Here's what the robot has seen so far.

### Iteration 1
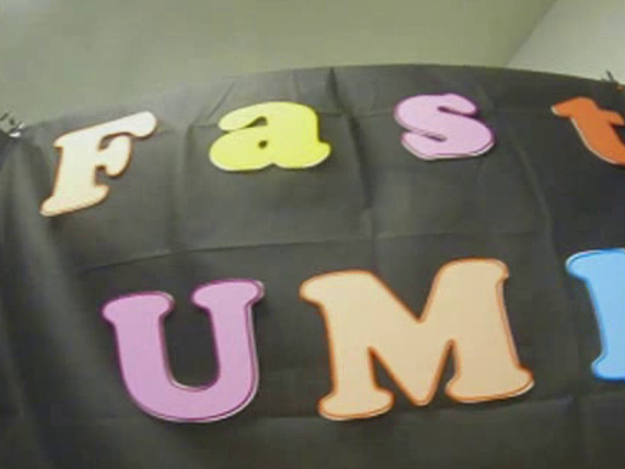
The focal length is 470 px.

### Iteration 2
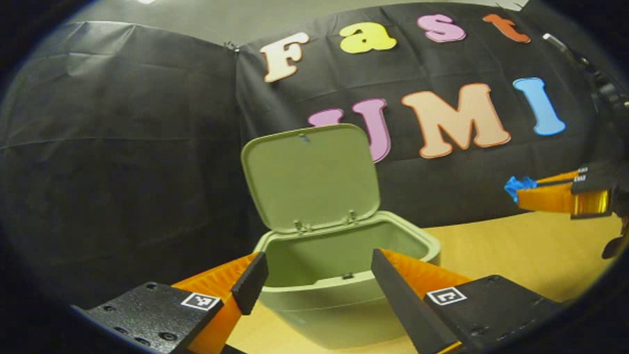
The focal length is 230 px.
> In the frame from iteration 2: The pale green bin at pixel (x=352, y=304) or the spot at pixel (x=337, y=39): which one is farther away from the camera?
spot at pixel (x=337, y=39)
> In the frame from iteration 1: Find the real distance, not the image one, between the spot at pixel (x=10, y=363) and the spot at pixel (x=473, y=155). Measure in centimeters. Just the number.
108.1

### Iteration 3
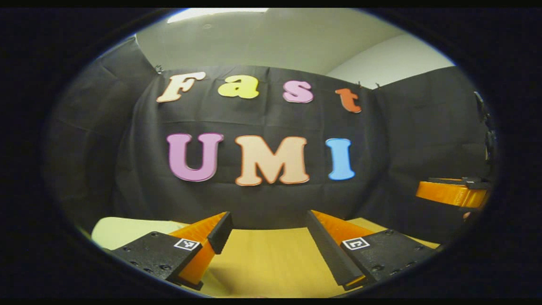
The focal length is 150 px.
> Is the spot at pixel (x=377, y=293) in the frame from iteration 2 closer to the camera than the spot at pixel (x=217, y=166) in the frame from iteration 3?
yes
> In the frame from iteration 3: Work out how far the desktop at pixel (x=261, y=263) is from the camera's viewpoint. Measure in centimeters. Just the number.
43.2
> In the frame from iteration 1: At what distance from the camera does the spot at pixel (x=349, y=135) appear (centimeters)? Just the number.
91.2
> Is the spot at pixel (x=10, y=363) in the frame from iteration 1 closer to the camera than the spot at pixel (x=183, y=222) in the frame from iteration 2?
no
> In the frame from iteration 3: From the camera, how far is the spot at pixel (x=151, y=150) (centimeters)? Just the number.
65.2
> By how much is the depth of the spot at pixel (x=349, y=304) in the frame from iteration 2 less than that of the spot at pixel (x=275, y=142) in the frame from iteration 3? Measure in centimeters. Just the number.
52.9
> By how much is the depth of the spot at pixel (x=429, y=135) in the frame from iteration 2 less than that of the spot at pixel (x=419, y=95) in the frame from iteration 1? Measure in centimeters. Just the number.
27.8
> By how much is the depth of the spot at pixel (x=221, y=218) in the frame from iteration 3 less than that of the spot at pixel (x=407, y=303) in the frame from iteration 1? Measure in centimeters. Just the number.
59.0
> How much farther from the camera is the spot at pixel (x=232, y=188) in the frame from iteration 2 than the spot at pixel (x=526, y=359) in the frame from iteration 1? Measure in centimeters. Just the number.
25.3
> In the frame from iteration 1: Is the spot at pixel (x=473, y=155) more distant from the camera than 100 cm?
no
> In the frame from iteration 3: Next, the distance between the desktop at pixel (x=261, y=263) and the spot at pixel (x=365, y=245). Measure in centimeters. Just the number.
57.3
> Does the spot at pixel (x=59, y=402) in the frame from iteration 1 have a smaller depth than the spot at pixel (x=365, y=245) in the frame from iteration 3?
no
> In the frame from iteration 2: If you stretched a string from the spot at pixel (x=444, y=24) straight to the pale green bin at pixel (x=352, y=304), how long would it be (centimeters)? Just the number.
108.0
